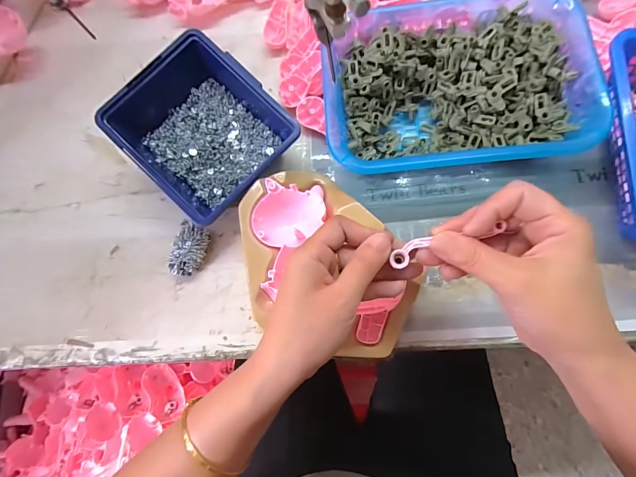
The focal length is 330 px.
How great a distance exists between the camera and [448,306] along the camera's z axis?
328 mm

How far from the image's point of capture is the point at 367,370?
525 mm

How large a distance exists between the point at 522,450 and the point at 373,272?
3.323ft

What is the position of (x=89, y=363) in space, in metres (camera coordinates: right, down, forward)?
(-0.250, 0.137, 0.360)

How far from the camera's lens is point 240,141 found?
0.375m

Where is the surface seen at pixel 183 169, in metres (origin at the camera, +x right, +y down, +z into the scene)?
(-0.152, -0.078, 0.371)

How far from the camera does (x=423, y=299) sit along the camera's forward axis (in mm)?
332

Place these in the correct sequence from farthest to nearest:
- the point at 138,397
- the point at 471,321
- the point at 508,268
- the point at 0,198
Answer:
1. the point at 138,397
2. the point at 0,198
3. the point at 471,321
4. the point at 508,268

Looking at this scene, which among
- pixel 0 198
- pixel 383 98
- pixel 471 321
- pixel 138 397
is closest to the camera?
pixel 471 321

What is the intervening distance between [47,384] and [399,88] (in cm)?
111.7

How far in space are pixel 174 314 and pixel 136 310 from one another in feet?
0.159

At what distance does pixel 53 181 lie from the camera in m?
0.407

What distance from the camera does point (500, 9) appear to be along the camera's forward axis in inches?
12.97

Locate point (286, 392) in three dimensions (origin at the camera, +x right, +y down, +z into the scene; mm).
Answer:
(-20, 98, 210)

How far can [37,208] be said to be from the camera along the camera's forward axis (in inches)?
15.94

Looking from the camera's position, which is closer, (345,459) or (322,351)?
(322,351)

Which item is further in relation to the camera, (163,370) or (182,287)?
(163,370)

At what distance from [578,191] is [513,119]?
10.3cm

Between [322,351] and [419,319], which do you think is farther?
[419,319]

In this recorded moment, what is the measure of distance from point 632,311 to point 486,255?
0.209 metres

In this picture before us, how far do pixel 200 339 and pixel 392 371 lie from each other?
0.282m

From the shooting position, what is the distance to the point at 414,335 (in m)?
0.331

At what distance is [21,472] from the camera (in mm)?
800
